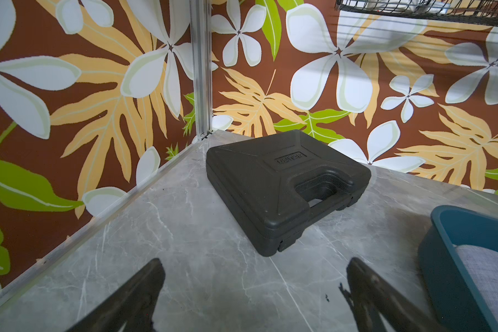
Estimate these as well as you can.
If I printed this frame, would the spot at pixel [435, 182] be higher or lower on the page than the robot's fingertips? Higher.
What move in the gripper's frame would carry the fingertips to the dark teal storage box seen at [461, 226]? Right: 27.2 cm / down: 9.0 cm / forward: 12.0 cm.
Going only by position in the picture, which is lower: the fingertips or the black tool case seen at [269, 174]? The fingertips.
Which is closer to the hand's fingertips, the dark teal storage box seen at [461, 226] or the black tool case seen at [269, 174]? The black tool case.
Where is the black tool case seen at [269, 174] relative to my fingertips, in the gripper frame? Right: 2.2 cm / down: 4.8 cm / forward: 17.3 cm.
